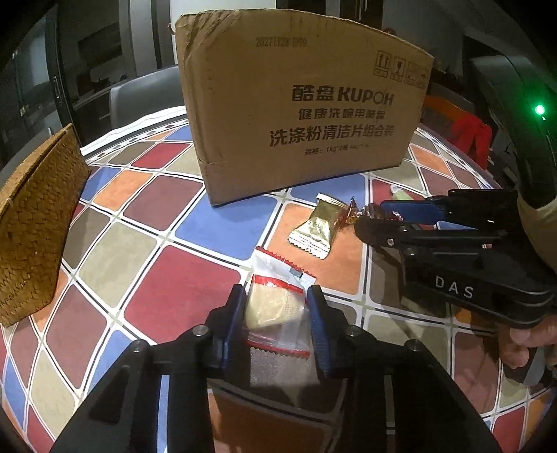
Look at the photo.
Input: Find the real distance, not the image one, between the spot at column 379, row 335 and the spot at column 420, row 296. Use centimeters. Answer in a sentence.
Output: The segment joining the spot at column 379, row 335 and the spot at column 420, row 296 has a length of 4.7 centimeters.
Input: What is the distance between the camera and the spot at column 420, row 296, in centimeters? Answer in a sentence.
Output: The spot at column 420, row 296 has a depth from the camera of 12.4 centimeters.
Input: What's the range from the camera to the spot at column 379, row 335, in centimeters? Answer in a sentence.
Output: The spot at column 379, row 335 lies at roughly 11.0 centimeters from the camera.
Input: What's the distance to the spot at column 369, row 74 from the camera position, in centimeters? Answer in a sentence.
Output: Looking through the camera, the spot at column 369, row 74 is about 11.9 centimeters away.
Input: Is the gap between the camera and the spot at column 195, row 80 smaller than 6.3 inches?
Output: yes
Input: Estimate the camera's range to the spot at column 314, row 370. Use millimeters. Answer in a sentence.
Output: The camera sees the spot at column 314, row 370 at a depth of 99 millimeters.
